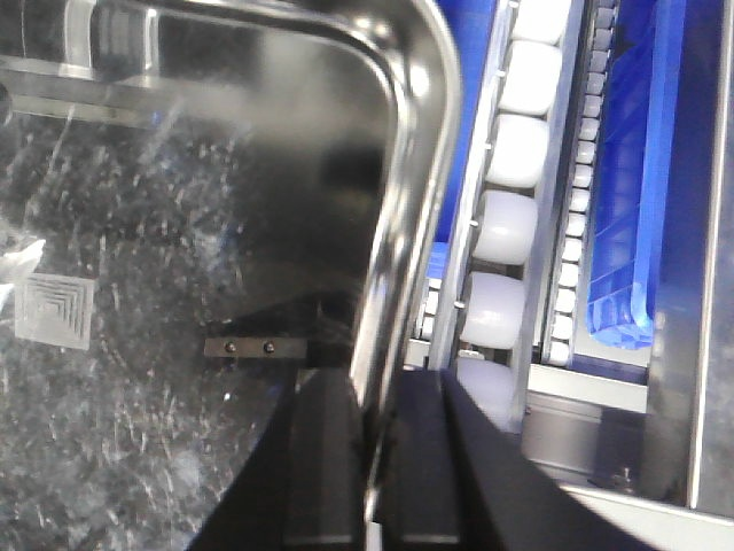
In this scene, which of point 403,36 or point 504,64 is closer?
point 403,36

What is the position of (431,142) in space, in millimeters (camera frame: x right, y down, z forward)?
(18, -32, 159)

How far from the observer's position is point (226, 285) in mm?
189

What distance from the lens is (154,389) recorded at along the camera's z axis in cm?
19.2

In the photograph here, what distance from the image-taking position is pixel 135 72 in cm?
18.9

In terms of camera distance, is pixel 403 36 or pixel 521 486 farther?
pixel 403 36

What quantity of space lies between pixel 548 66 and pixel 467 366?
0.137 meters

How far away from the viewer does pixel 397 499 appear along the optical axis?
7.9cm

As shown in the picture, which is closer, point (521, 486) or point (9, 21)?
point (521, 486)

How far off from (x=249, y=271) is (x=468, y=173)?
113mm

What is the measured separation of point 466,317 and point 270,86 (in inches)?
4.77

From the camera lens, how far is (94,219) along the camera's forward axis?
195 mm

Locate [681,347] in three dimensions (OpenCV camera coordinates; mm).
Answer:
(126, 36, 229)

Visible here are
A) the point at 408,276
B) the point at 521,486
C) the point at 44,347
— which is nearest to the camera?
the point at 521,486

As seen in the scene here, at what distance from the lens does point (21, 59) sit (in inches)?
7.70

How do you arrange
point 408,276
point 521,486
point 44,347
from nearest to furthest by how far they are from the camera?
point 521,486 < point 408,276 < point 44,347

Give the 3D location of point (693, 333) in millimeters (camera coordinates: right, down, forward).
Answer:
(127, 30, 223)

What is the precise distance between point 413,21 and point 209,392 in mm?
133

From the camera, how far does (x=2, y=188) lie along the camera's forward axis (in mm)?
185

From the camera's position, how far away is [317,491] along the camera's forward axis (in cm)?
7.9

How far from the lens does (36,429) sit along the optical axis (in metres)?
0.197

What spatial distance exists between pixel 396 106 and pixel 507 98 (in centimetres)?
9.7
